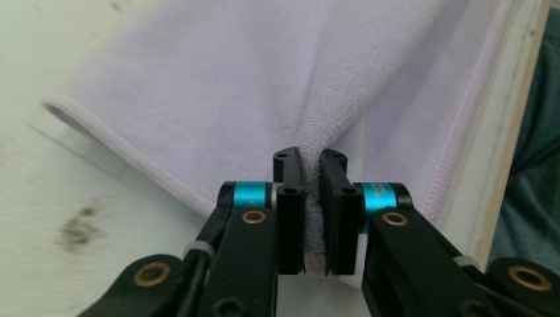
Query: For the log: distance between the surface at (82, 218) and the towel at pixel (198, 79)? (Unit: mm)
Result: ~96 mm
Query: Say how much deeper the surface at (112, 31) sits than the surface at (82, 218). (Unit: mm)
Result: ~50 mm
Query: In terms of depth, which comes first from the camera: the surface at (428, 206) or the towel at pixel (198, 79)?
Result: the surface at (428, 206)
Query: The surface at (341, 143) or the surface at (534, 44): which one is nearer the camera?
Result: the surface at (341, 143)
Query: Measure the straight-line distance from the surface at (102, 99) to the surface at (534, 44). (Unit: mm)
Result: ~259 mm
